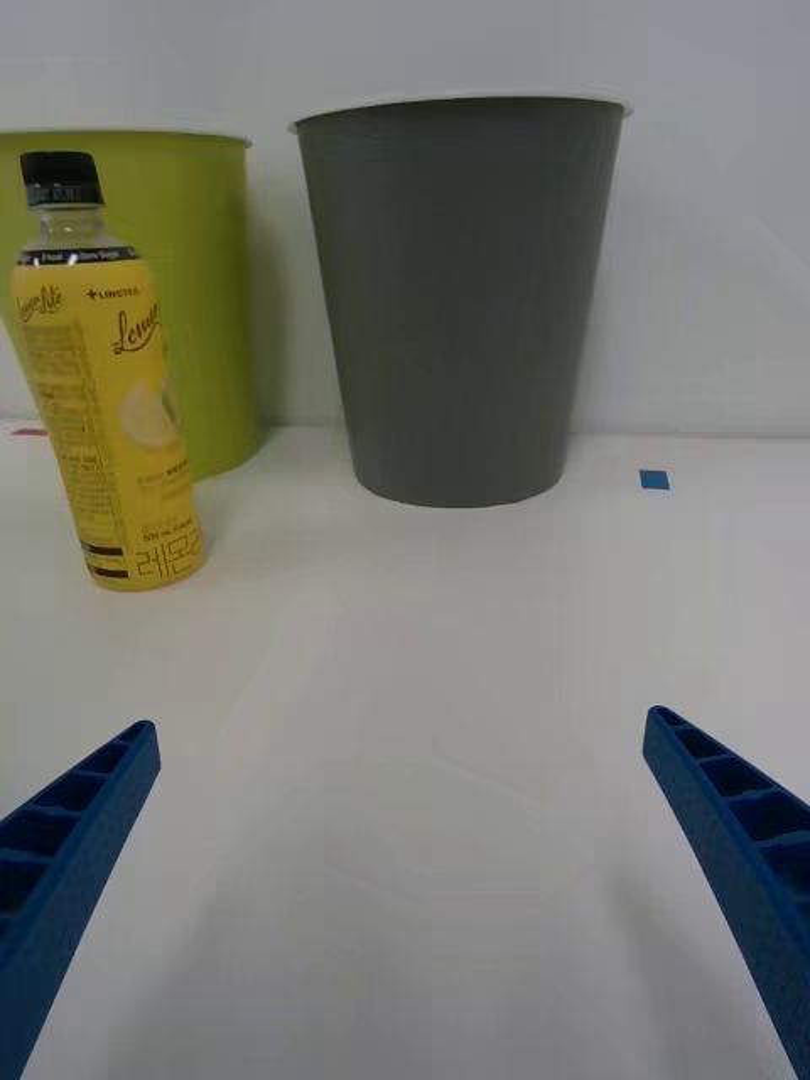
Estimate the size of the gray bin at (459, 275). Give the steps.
Actual span: about 23.0 cm
Edges: (459, 98), (459, 505)
Span in pixels = 505 - 98 = 407 px
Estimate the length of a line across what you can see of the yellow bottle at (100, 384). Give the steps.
Actual span: about 20.6 cm
Edges: (58, 153), (138, 589)
Span in pixels = sqrt((138 - 58)^2 + (589 - 153)^2) = 443 px
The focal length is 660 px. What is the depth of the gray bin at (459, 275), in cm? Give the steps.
Distance = focal length * actual span / span in pixels = 660 * 23.0 / 407 = 37.3 cm
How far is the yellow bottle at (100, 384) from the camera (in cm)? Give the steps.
Distance = focal length * actual span / span in pixels = 660 * 20.6 / 443 = 30.7 cm
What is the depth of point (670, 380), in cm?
55.6
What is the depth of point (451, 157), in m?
0.340
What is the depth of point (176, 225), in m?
0.422
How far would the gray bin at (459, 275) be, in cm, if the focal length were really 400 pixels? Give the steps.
Distance = focal length * actual span / span in pixels = 400 * 23.0 / 407 = 22.6 cm
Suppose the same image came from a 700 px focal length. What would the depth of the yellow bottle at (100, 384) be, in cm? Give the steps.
Distance = focal length * actual span / span in pixels = 700 * 20.6 / 443 = 32.6 cm
